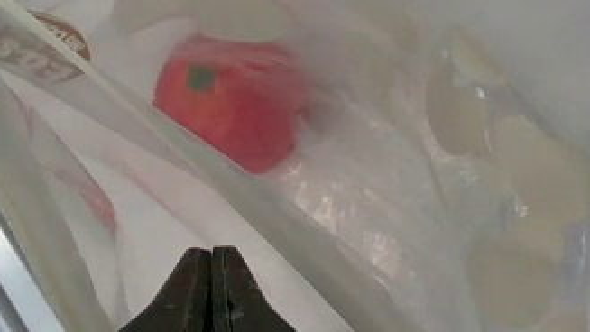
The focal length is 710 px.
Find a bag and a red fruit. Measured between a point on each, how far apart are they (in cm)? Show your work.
Bag: at (267, 141), depth ≈ 34.9 cm
Red fruit: at (239, 94), depth ≈ 35.3 cm
Gap in the image plane ≈ 2.7 cm
Depth gap = 35.3 - 34.9 = 0.4 cm
Distance = sqrt(gap in the image plane^2 + depth gap^2) = sqrt(2.7^2 + 0.4^2) = 2.7 cm
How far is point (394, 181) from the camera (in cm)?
32.6
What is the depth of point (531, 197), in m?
0.30
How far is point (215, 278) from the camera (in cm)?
12.2
